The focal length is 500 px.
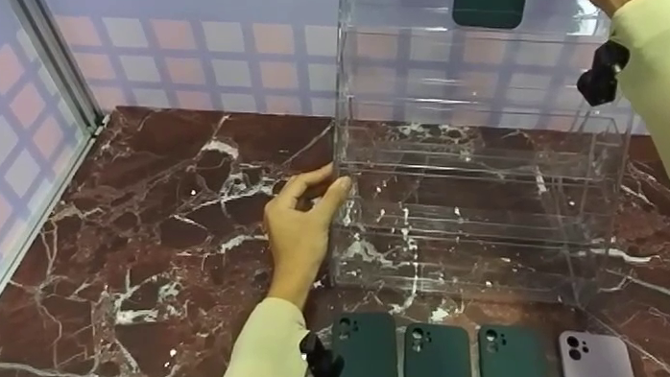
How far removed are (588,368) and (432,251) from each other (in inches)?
8.63

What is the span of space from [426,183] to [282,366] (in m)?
0.376

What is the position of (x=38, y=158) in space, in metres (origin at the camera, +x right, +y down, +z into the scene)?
(-0.468, -0.048, 0.801)

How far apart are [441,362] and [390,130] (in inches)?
14.91

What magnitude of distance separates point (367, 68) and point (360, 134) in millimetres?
114

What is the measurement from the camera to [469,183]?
29.55 inches

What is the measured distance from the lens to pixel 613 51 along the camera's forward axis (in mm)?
406

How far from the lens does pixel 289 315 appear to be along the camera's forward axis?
0.495 meters

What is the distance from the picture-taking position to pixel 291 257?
20.72 inches

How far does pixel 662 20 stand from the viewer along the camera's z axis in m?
0.360

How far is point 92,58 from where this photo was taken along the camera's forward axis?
32.40 inches

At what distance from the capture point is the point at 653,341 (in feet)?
1.955

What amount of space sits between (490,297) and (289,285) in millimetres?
271

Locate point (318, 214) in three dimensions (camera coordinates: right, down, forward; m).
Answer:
(-0.018, 0.028, 0.548)

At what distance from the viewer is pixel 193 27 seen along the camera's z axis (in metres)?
0.750

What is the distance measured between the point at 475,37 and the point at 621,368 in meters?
0.449

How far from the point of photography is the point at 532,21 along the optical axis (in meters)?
0.689

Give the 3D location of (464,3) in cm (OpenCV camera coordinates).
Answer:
(13.8, -19.7, 52.0)
